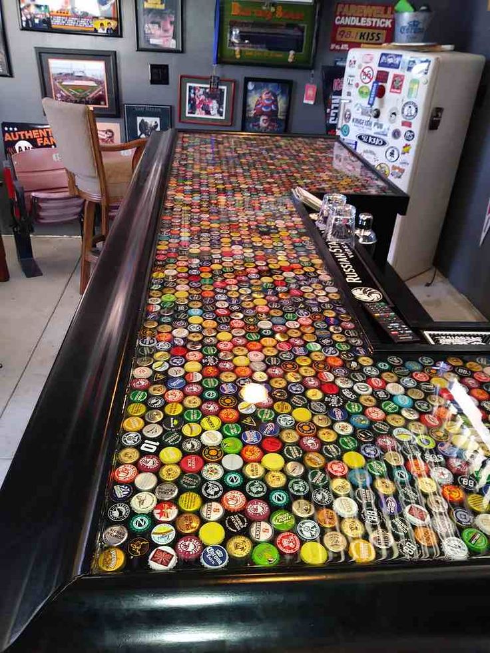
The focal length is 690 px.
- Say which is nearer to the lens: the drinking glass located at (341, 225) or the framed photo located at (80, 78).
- the drinking glass
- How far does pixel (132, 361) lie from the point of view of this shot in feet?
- 6.2 ft
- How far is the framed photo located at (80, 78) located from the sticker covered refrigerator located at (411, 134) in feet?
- 7.2 ft
